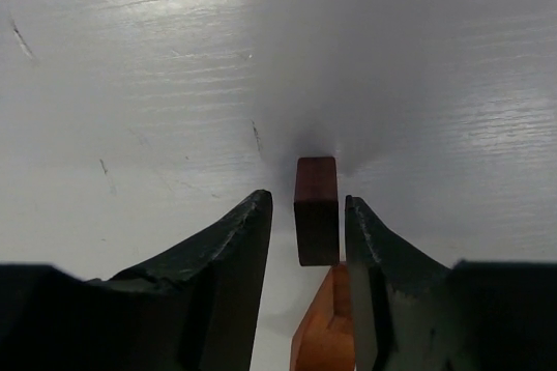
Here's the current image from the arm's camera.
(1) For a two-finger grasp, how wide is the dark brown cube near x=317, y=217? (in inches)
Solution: 0.6
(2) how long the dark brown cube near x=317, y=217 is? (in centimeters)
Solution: 4.1
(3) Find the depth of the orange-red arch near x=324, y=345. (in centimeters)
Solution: 19.2
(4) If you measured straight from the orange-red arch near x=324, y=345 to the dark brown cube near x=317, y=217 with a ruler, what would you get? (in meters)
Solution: 0.087
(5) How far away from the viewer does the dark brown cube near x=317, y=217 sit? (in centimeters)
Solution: 13.9
